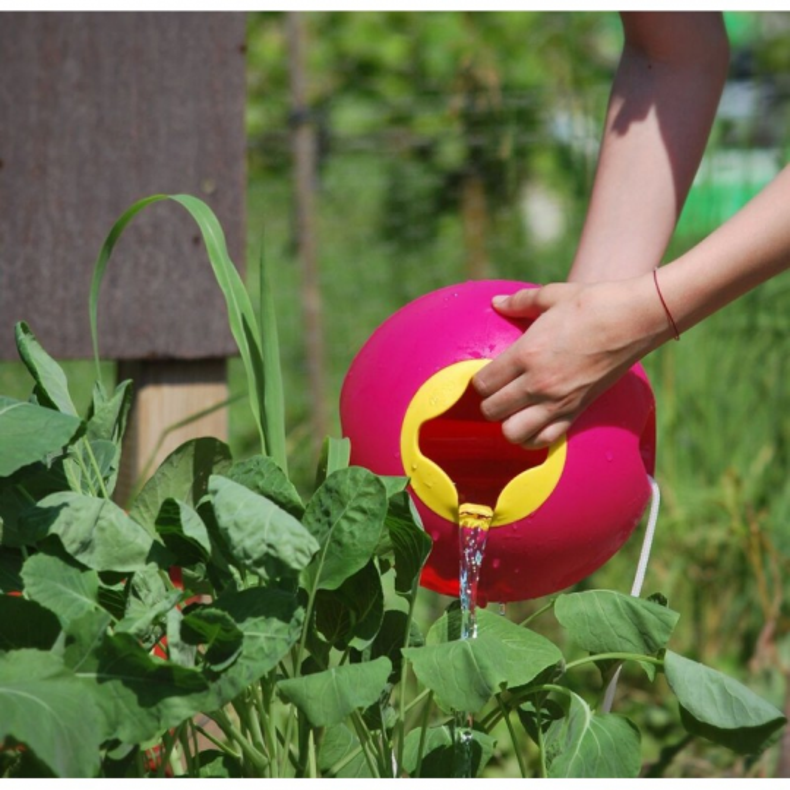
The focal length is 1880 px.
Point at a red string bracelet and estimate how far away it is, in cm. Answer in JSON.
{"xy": [664, 305], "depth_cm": 133.1}
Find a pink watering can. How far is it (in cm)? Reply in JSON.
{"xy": [482, 464], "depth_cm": 146.9}
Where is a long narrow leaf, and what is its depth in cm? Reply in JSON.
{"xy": [227, 286], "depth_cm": 127.8}
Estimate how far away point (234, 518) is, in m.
1.085
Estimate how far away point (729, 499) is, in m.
2.200
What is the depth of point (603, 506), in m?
1.383
